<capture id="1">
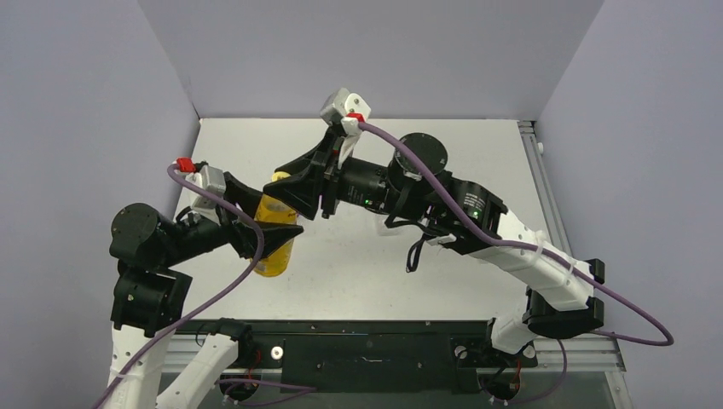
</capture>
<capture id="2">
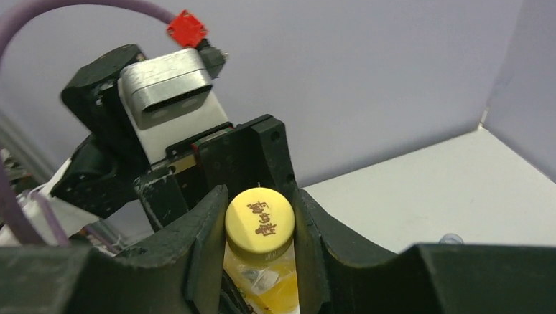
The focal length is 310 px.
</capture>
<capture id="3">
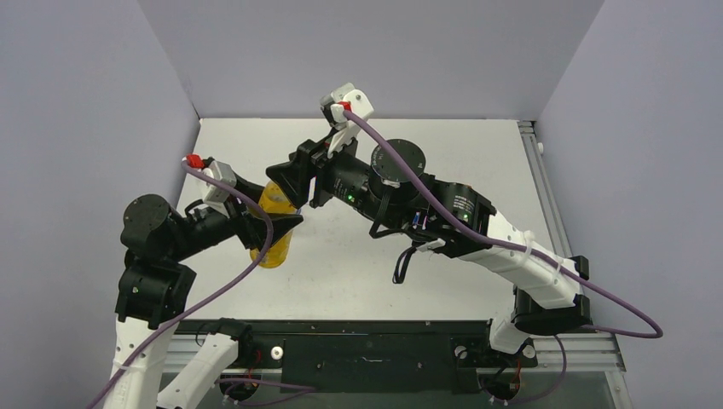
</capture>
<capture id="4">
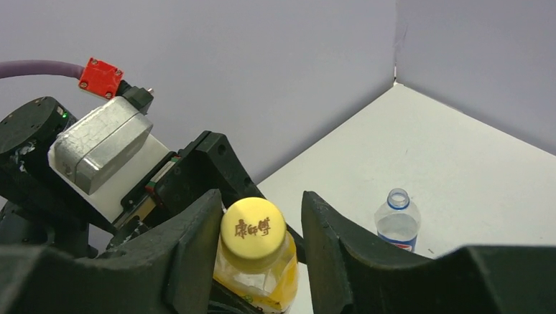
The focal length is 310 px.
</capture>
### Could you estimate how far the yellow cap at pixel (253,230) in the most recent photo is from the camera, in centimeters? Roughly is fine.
14 centimetres

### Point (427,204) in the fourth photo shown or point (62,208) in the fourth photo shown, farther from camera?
point (427,204) in the fourth photo shown

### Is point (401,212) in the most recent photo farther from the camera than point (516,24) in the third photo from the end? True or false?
false

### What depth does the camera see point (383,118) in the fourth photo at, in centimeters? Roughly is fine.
87 centimetres

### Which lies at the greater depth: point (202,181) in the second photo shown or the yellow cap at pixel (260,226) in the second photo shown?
point (202,181) in the second photo shown

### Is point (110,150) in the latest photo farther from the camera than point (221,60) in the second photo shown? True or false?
false

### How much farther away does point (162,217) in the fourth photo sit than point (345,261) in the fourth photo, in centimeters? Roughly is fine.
13 centimetres

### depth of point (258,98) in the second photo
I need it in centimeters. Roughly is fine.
62 centimetres

